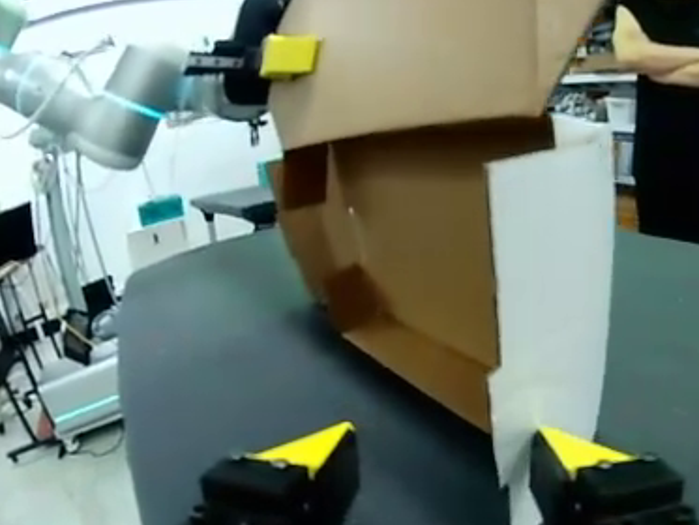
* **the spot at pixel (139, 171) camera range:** 258.4 centimetres
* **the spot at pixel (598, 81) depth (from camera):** 203.7 centimetres
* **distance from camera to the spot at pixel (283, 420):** 20.8 centimetres
